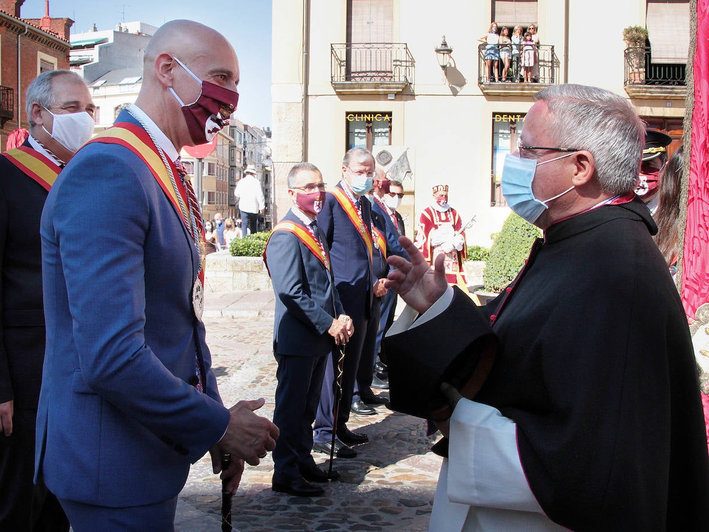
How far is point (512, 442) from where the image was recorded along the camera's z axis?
177 cm

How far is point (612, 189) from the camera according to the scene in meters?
1.97

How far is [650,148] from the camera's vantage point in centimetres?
416

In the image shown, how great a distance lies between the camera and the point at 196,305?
6.83 feet

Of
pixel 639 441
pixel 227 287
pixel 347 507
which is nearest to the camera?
pixel 639 441

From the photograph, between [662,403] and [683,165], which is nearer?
[662,403]

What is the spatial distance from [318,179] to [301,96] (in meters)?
15.8

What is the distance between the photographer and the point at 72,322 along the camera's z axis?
5.91ft

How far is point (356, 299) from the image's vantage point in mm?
5750

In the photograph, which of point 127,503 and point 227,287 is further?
point 227,287

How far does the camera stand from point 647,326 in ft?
5.50

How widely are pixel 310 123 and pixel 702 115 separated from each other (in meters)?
18.6

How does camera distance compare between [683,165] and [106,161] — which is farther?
[683,165]

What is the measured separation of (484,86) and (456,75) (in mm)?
969

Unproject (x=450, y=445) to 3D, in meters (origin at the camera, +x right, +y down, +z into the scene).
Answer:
(0.27, 0.50, 1.88)

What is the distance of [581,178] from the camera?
1.99 meters

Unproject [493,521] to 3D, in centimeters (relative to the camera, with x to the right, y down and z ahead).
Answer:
(39, 73, 191)

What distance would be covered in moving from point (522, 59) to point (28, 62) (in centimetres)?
2391

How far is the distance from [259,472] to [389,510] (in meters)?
1.18

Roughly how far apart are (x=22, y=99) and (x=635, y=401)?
36.9 metres

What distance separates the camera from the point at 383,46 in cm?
2045

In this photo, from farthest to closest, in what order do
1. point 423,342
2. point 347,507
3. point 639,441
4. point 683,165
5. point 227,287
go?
point 227,287 > point 347,507 > point 683,165 > point 423,342 > point 639,441

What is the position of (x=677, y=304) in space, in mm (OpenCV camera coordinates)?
(857, 102, 1779)
